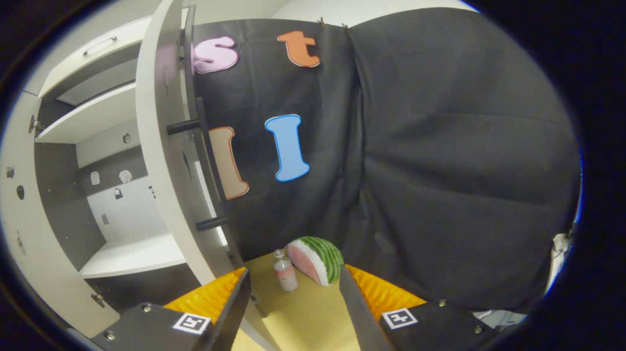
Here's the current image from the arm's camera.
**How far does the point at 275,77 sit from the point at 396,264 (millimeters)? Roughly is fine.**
roughly 1097 mm

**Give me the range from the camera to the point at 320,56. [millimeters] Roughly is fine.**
roughly 728 mm

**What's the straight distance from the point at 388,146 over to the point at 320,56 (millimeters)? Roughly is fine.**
roughly 536 mm

